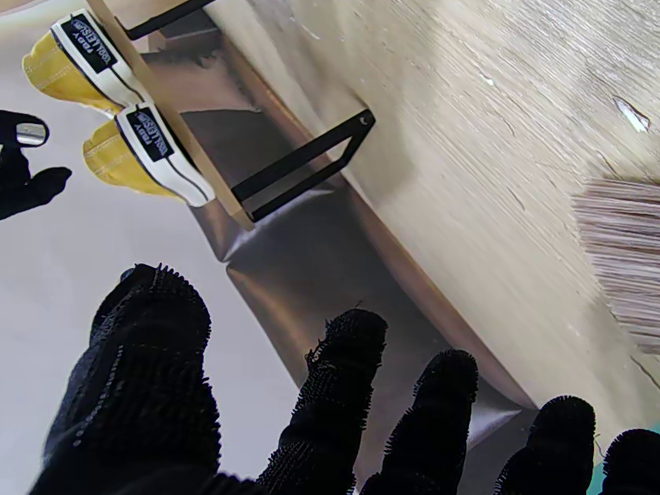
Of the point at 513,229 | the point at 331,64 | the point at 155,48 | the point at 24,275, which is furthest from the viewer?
the point at 155,48

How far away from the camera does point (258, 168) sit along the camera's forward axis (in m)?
0.686

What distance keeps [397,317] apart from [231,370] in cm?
21.1

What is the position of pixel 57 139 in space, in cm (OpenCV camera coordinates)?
(-40.9, -16.2, 71.5)

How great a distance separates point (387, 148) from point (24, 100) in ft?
2.083

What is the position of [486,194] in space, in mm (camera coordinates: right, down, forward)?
(113, -38, 301)

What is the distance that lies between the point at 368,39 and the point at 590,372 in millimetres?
304

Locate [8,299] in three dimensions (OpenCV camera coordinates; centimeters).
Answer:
(-42.7, 7.2, 62.2)

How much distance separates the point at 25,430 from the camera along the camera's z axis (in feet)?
1.758

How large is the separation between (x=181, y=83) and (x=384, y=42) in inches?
21.79

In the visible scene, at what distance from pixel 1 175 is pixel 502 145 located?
1.191 ft

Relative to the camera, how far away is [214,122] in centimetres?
74.0

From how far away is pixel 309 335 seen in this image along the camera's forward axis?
531 mm

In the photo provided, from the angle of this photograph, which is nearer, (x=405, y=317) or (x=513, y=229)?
(x=513, y=229)

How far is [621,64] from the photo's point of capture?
15.5 centimetres

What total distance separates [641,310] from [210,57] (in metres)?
0.799

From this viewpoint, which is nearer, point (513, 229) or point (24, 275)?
point (513, 229)

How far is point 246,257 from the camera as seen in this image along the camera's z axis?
23.24 inches

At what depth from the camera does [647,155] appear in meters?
0.164

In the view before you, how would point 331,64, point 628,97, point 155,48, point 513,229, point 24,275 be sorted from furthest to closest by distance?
point 155,48 > point 24,275 > point 331,64 > point 513,229 > point 628,97

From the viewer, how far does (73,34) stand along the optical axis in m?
0.368

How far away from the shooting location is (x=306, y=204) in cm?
60.9

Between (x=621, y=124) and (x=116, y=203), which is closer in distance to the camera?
(x=621, y=124)
